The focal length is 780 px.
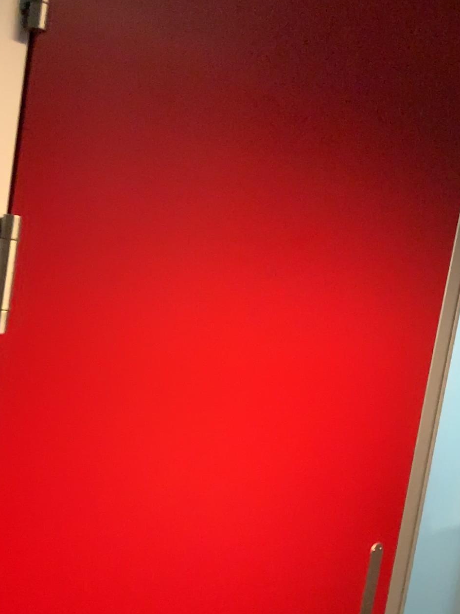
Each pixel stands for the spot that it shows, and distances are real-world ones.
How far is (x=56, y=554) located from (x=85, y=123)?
0.50 meters

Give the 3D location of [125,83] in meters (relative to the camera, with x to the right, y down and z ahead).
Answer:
(-0.12, -0.25, 0.86)

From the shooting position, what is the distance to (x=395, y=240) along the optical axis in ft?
4.37

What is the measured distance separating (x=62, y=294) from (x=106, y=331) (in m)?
0.08

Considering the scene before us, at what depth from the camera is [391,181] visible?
129 centimetres

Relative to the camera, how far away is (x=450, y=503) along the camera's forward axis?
198cm

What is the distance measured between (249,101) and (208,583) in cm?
68

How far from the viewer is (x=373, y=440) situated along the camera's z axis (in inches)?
54.6

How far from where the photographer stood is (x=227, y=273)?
1.04m

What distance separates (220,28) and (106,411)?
485mm

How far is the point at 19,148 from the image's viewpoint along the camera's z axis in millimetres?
784

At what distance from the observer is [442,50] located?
1.34m

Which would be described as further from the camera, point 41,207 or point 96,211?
point 96,211

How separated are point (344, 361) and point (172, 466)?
39 centimetres

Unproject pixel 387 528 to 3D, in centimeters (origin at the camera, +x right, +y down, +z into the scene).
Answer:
(29, 41, 145)

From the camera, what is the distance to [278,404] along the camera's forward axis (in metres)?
1.17

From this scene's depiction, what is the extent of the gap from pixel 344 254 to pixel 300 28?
0.35 meters

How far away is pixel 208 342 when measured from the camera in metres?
1.04

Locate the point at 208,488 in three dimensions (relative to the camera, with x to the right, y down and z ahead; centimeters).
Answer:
(-3, 25, 109)
